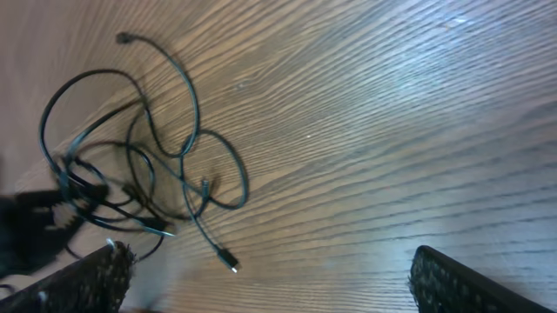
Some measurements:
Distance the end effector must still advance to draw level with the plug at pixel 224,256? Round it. about 19 cm
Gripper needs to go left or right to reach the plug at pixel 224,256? left
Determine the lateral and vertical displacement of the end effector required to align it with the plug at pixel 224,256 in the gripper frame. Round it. left by 6 cm and down by 18 cm
